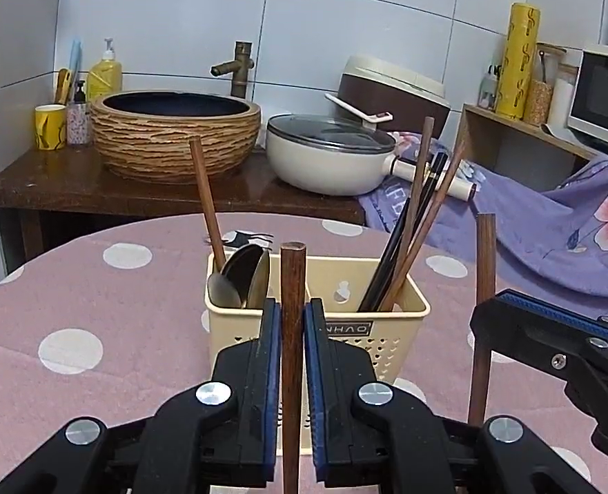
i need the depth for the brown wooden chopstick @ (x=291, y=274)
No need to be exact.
Approx. 5 in
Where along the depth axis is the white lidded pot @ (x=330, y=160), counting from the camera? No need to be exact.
Approx. 32 in
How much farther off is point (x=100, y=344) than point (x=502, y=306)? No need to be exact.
Approx. 10 in
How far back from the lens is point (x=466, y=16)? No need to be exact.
Approx. 45 in
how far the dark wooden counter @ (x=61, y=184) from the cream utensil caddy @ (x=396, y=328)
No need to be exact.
Approx. 29 in
